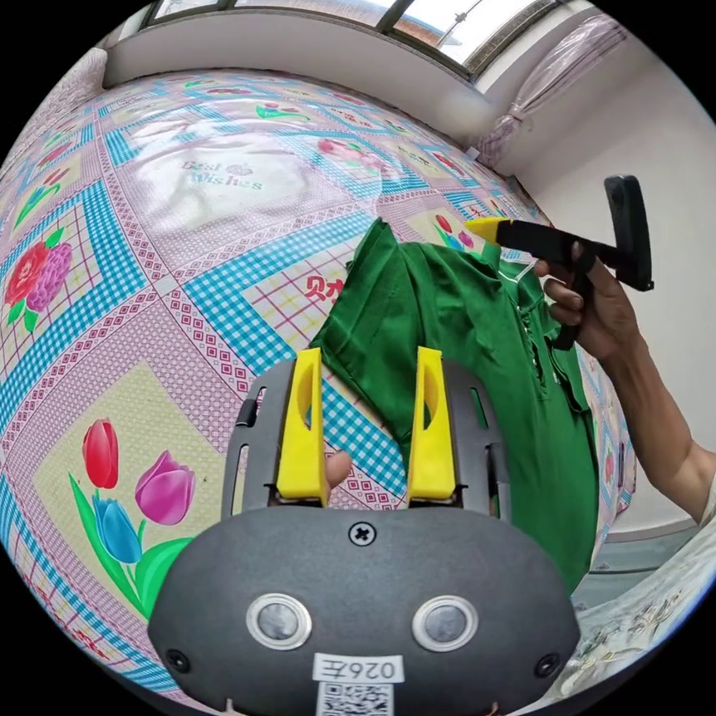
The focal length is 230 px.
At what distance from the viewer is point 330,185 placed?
35.3cm

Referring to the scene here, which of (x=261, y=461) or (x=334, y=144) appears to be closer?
(x=261, y=461)

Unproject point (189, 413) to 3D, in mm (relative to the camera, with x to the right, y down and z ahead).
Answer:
(-153, 50, 178)

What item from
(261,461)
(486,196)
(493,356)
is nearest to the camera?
(261,461)

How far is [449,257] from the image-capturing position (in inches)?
14.35

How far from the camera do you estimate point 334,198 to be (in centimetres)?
34.3

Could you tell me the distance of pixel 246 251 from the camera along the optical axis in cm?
24.9

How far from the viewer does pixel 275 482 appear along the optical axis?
65 mm

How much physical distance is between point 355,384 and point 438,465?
0.597 feet

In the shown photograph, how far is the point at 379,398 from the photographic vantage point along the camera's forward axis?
24.9 centimetres

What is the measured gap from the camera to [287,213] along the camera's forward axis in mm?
293

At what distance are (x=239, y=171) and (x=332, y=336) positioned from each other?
0.330m

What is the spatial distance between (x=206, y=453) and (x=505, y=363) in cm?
41.6

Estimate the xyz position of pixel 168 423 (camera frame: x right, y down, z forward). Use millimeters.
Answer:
(-171, 59, 166)

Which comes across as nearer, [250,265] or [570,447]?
[250,265]

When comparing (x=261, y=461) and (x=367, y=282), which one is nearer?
(x=261, y=461)

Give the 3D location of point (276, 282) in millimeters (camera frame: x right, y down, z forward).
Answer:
(-95, -86, 253)

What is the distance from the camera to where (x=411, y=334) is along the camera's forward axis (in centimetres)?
27.0

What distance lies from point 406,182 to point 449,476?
642 millimetres

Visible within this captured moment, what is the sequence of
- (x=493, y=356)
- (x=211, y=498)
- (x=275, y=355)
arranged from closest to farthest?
(x=211, y=498), (x=275, y=355), (x=493, y=356)

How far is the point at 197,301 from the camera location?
209mm

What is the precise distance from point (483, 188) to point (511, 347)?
3.149ft

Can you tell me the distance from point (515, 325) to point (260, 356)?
0.429m
